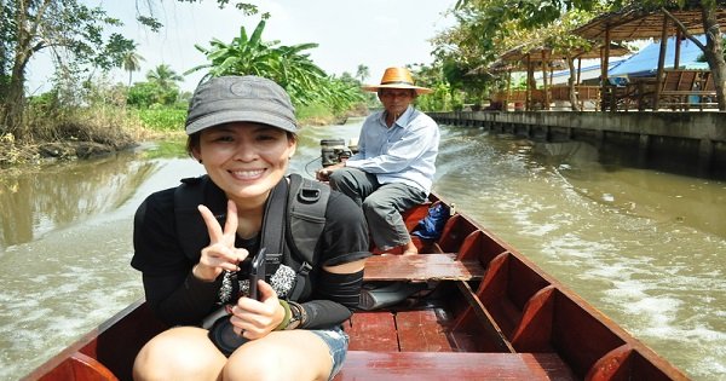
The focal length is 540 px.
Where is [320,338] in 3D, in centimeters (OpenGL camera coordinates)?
(-13, -43, -159)

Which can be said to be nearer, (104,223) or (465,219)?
(465,219)

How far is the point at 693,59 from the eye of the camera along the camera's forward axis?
19906 millimetres

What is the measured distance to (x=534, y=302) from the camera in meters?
2.28

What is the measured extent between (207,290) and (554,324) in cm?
155

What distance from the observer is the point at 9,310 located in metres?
4.64

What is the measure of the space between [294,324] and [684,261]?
507 centimetres

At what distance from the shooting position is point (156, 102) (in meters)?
47.0

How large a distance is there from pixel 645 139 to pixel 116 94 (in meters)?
15.6

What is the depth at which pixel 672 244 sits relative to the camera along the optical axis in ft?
19.3

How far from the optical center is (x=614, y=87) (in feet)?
38.5

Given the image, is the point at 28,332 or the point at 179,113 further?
the point at 179,113

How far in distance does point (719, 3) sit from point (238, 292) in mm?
10573

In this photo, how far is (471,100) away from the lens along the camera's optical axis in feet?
113

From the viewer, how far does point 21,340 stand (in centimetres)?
406

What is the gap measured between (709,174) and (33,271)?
10.0 m

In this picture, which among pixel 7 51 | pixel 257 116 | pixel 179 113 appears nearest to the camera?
pixel 257 116

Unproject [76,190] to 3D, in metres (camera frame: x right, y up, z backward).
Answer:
(-5.69, 0.00, -10.75)

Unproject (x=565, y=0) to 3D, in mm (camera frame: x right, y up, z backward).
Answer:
(2808, 2632, -7488)

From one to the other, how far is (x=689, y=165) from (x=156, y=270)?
10616 millimetres

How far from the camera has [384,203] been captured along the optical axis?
3.63m

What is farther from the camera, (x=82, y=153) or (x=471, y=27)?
(x=82, y=153)

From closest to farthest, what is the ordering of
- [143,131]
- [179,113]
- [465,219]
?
[465,219] → [143,131] → [179,113]
